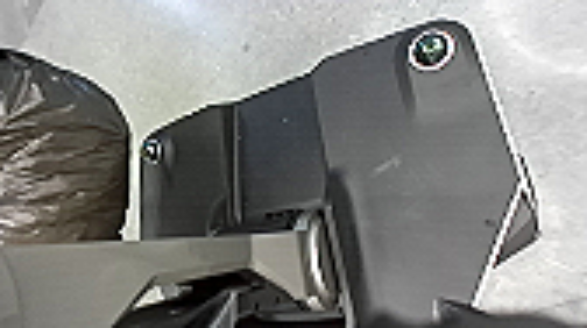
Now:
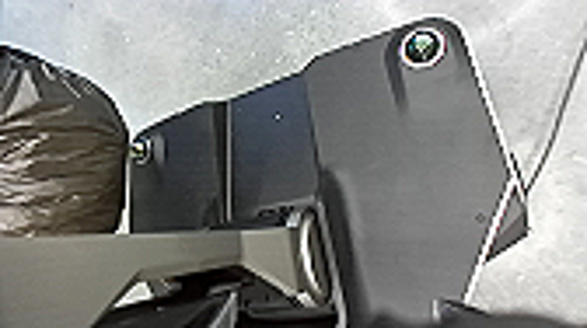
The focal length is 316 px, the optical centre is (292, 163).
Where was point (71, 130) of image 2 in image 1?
moved
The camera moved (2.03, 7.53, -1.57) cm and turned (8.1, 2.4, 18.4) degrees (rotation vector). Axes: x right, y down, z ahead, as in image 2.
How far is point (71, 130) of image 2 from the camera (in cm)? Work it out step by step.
Same point in image 1: it moved, so can't triangulate
Estimated depth ≈ 36.5 cm
